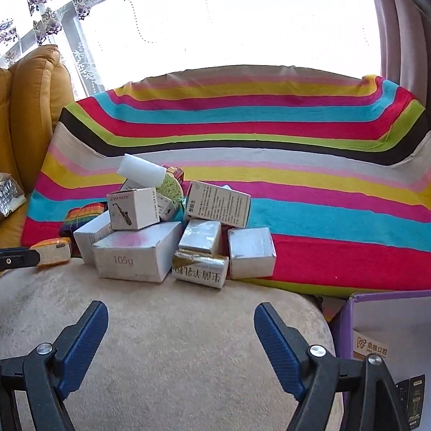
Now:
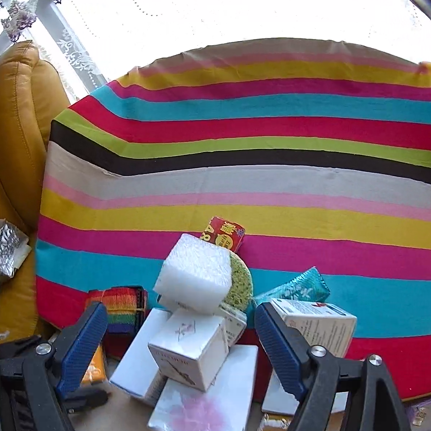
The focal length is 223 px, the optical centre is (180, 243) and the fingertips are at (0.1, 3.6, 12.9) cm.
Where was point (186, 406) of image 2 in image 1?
[124, 236]
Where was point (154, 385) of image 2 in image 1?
[104, 230]
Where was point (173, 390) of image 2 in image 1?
[116, 234]
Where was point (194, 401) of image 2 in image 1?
[130, 235]
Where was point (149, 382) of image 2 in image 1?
[101, 228]
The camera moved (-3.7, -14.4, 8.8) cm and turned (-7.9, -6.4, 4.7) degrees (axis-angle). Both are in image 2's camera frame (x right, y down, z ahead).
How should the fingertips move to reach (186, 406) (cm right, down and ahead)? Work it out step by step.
In image 1: (124, 236)
Lens distortion: too large to triangulate
Depth by eye ~ 12.4 cm
Right of the camera ~ 0.5 cm
Down from the camera ~ 11.2 cm
Offset = (right, down, depth) - fingertips = (0.5, 11.2, 12.4) - (0.1, 3.6, 12.9) = (0.4, 7.6, -0.5) cm
Would the fingertips close on that exact spot? no
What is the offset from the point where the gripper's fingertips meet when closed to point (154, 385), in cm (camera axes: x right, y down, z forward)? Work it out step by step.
In image 1: (104, 230)
Lens distortion: too large to triangulate
Depth by eye ~ 14.2 cm
Right of the camera ~ -1.9 cm
Down from the camera ~ 10.6 cm
Offset = (right, down, depth) - fingertips = (-1.9, 10.6, 14.2) - (0.1, 3.6, 12.9) = (-2.0, 7.0, 1.3) cm
Would the fingertips close on that exact spot? no
